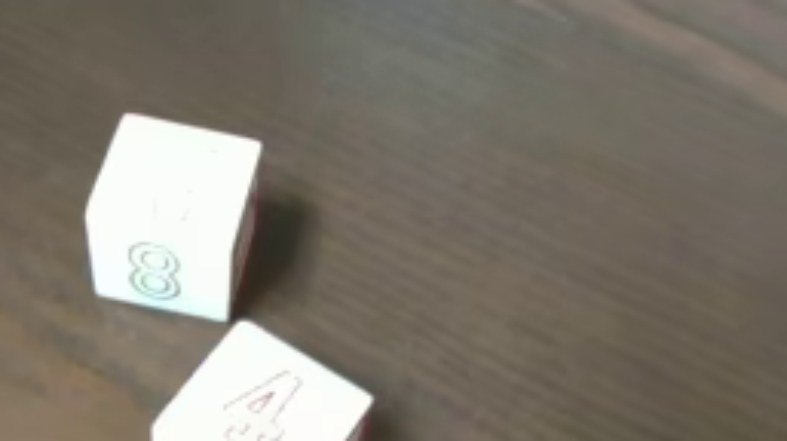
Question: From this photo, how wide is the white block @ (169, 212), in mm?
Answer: roughly 32 mm

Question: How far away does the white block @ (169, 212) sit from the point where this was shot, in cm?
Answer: Estimated at 19.6 cm.

